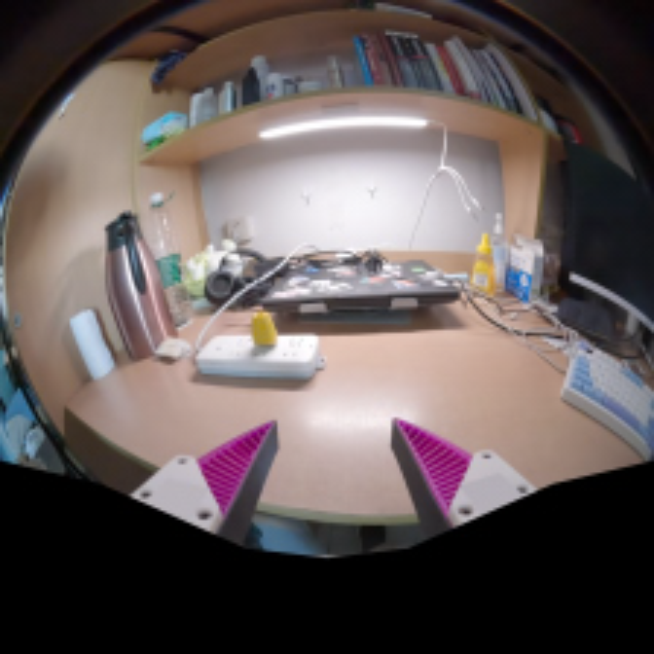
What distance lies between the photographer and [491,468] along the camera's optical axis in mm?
77

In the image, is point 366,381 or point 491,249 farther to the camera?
point 491,249

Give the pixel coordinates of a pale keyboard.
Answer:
(611,383)

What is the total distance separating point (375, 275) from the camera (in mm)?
512

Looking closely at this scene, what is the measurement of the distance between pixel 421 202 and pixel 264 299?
2.068ft

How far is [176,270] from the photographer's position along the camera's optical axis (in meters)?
0.509

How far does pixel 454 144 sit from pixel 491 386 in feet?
2.637

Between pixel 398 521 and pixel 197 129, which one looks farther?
pixel 197 129

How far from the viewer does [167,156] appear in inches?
18.03

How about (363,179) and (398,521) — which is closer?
(398,521)

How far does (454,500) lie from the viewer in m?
0.066

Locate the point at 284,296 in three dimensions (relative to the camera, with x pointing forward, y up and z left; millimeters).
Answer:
(445, 53, 75)

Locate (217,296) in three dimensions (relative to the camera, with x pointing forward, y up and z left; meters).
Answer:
(0.551, 0.069, 0.254)

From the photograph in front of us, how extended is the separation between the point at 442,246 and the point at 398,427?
2.685 ft

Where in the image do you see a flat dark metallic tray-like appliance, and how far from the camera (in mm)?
(363, 284), 465 mm

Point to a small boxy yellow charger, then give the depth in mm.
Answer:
(264,334), 343 mm

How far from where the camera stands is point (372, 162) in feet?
2.286

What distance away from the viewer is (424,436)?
122mm

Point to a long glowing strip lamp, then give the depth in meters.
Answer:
[340,124], 0.432 meters

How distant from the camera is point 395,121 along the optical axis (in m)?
0.399

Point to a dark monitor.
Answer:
(605,229)

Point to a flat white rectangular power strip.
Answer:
[258, 357]

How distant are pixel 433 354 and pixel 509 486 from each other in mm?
301
